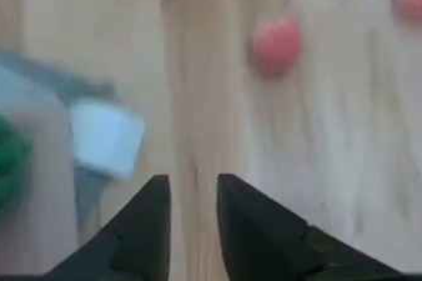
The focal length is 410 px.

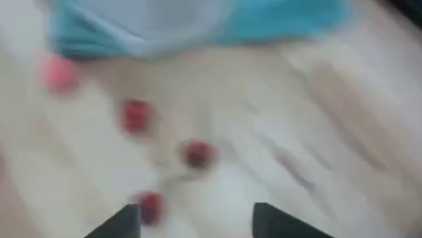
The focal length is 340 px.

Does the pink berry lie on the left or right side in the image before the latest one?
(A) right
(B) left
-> (A) right
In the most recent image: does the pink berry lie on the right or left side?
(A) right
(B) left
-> (B) left
